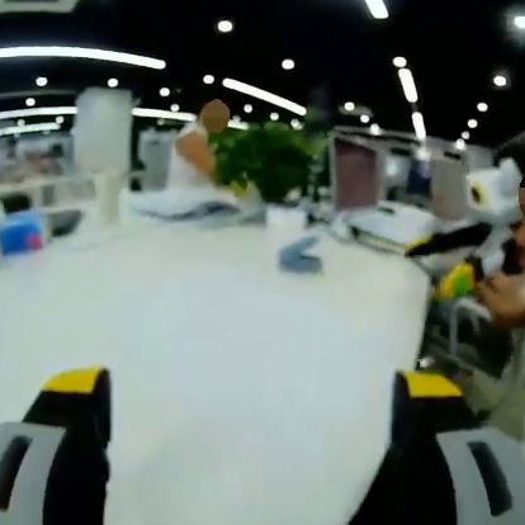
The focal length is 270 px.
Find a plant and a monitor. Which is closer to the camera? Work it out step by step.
Plant: pixel (269, 156), depth ~ 64.9 cm
Monitor: pixel (356, 170), depth ~ 81.3 cm
Depths: 64.9 < 81.3
Closer to the camera: plant
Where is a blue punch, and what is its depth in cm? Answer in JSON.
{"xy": [294, 261], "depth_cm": 43.0}
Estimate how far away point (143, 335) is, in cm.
24.0
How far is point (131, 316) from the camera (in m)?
0.267
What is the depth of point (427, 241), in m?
0.335
